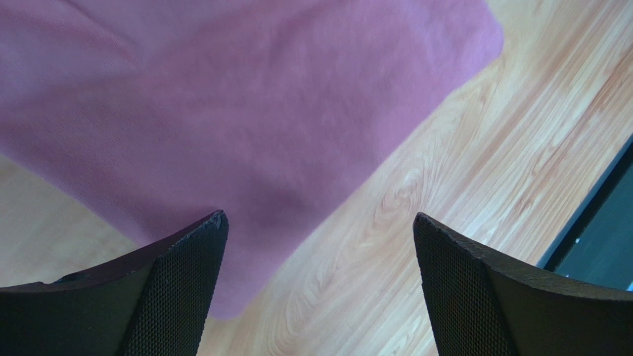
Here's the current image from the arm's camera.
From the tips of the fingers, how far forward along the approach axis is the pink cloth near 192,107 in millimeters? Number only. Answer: 47
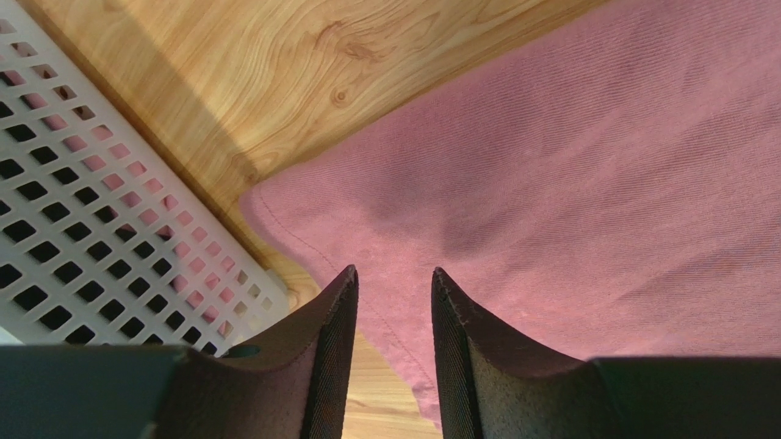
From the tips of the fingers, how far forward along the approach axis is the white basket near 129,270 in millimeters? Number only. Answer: 8
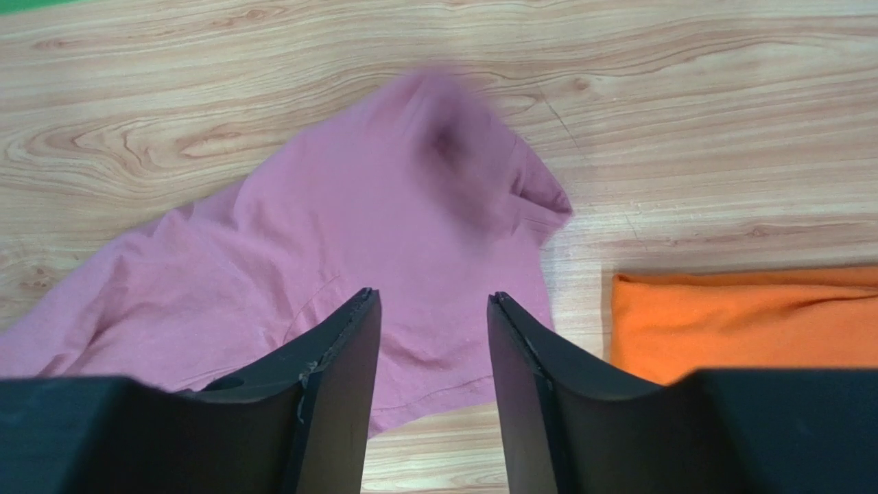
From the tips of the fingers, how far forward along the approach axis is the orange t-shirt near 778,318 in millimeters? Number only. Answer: 59
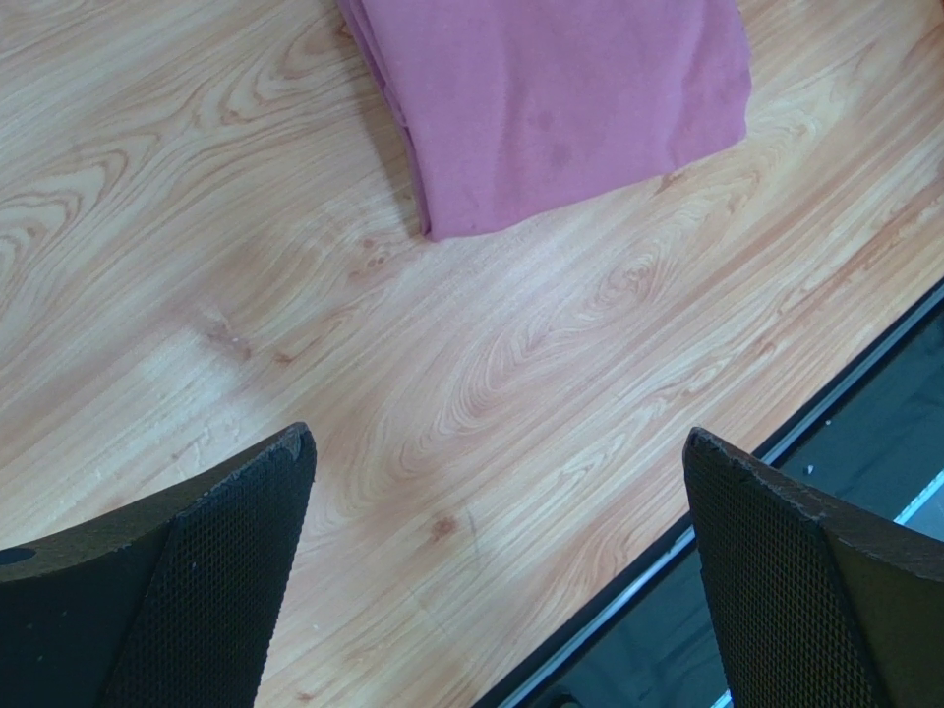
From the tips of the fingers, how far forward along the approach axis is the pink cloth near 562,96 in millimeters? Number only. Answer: 280
